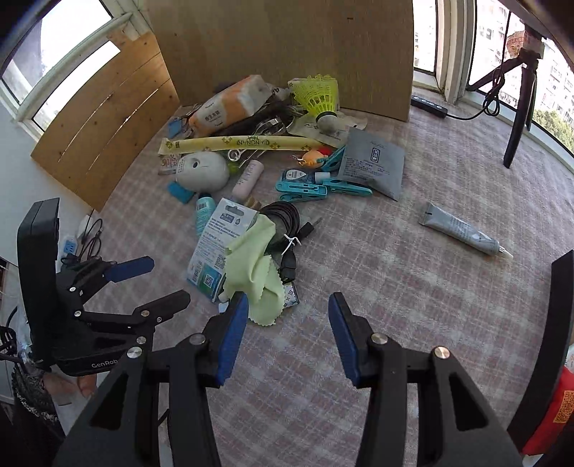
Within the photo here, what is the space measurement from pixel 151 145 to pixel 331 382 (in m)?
0.579

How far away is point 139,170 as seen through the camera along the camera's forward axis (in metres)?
0.393

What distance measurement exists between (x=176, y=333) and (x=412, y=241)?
0.274 metres

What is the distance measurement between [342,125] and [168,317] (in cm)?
27.9

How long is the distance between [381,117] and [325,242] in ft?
0.702

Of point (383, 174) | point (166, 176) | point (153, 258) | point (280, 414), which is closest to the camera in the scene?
point (280, 414)

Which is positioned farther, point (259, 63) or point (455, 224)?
point (259, 63)

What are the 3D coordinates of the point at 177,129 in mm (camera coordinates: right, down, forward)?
(-246, -244, 406)

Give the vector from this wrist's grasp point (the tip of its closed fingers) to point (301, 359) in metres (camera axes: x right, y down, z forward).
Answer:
(0.011, 0.071, 0.048)

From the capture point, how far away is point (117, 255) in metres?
0.305

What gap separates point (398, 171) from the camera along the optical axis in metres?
0.218

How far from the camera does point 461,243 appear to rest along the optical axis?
6.85 inches

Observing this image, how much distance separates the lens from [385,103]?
249mm

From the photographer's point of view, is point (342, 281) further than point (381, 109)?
No

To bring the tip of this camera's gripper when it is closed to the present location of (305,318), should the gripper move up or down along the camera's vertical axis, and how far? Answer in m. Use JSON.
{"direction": "down", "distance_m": 0.035}

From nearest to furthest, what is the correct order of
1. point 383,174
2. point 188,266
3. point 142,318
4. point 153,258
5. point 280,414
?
1. point 142,318
2. point 280,414
3. point 383,174
4. point 188,266
5. point 153,258

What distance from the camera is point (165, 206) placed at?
309mm

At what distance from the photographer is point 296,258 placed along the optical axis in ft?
0.716

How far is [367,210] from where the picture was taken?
218 mm

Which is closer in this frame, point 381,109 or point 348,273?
point 348,273

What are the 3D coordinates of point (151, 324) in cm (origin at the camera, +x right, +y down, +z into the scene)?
(-10.1, 6.3, 13.2)

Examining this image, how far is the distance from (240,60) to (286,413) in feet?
1.657

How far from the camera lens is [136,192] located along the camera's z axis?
14.16 inches

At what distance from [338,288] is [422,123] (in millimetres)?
266

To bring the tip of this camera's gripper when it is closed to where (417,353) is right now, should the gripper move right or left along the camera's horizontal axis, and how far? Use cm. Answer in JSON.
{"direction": "right", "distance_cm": 5.0}

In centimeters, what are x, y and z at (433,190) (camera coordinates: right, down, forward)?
(16.4, -5.5, 20.5)

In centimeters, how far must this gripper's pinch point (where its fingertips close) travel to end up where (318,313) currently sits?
7.4
